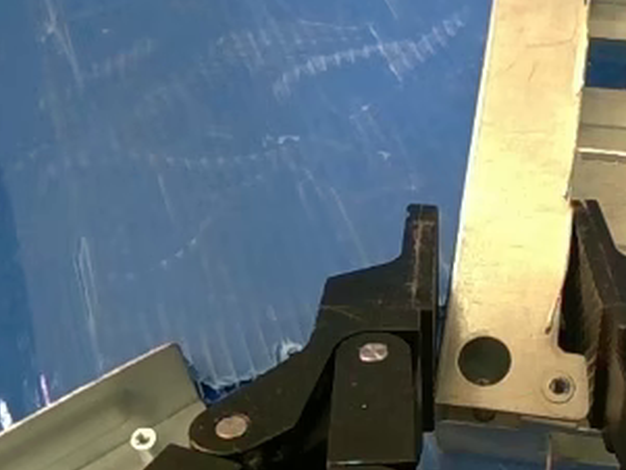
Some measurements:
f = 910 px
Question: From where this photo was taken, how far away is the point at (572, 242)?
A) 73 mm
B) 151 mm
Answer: B

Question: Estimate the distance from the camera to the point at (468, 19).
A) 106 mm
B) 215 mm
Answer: B

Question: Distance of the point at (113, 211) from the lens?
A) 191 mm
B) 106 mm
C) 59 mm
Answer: A

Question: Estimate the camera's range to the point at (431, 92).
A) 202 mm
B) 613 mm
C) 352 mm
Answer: A

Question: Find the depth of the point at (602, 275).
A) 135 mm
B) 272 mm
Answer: A

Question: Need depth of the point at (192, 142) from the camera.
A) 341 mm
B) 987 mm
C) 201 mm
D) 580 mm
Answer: C

